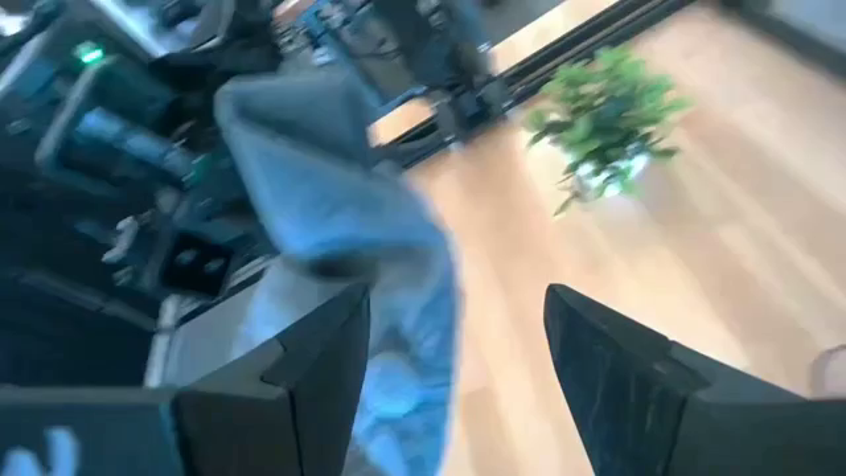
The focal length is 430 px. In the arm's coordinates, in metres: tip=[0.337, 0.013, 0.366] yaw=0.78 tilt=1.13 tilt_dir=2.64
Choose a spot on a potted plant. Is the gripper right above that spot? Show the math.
Potted plant: pixel (610, 107)
Spot straight below the gripper: below the picture
Gap right in the picture ≈ 0.075 m
Gap up in the picture ≈ 0.332 m
Picture right, in the arm's axes = (cos(yaw), sin(yaw)) = (cos(0.78), sin(0.78)) = (0.711, 0.703)
Picture up, in the arm's axes = (-sin(yaw), cos(yaw)) = (-0.703, 0.711)
Move = gap right × picture right + gap up × picture up = 0.075 × (0.711, 0.703) + 0.332 × (-0.703, 0.711) = (-0.180, 0.289) m
Goal = tip + move = (0.337, 0.013) + (-0.180, 0.289) = (0.157, 0.302) m
Length of the move = √((-0.180)² + 0.289²) = 0.340 m
Lined up (within 0.02 m)? 0.340 ≥ 0.02, so no
